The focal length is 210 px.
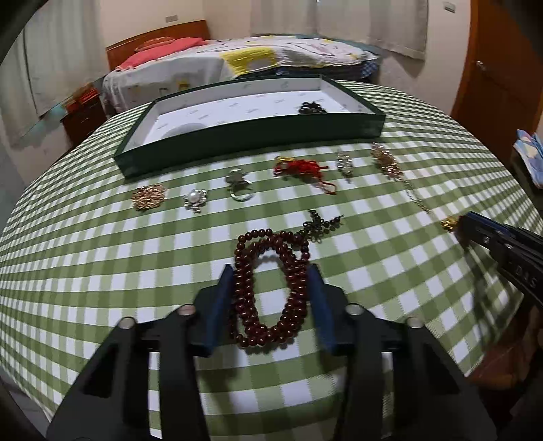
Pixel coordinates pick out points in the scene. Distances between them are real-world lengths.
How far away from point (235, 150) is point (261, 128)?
0.124 feet

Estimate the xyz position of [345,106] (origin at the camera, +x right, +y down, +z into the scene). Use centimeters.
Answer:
(12.2, -18.6, 29.4)

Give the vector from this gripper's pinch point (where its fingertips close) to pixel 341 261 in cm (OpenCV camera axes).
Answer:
(4.7, -0.6, 0.3)

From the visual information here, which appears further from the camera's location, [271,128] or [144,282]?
[271,128]

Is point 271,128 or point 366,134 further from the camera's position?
point 366,134

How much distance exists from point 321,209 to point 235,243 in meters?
0.072

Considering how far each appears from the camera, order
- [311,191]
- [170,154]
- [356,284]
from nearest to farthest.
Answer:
[356,284], [311,191], [170,154]

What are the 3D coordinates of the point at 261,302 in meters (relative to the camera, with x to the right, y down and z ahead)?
(-0.006, 0.050, 0.119)

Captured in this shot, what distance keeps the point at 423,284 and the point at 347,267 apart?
0.203 ft

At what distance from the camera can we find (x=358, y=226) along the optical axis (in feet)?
0.495

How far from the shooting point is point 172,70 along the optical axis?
0.590 m

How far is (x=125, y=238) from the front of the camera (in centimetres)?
14.9

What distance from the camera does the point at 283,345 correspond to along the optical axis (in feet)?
0.332

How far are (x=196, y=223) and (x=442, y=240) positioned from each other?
0.210 meters

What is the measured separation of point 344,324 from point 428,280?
10.0 cm

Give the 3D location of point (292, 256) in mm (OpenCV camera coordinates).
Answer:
(13, 24, 131)

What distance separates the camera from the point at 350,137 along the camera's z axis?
0.760 ft

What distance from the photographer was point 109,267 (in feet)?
0.428

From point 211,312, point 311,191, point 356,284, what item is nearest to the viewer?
point 211,312

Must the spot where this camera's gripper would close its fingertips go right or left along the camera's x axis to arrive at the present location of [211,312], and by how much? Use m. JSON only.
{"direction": "left", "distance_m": 0.024}

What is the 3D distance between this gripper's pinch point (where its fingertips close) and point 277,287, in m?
0.011

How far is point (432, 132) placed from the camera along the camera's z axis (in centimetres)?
27.3

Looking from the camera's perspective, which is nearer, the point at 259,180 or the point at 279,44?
the point at 259,180

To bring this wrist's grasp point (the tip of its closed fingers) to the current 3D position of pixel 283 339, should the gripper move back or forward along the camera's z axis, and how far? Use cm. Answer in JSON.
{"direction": "back", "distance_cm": 3.1}

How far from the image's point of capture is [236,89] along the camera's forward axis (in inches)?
13.09

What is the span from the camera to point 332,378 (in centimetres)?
8.7

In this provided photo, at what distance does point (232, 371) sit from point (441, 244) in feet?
0.605
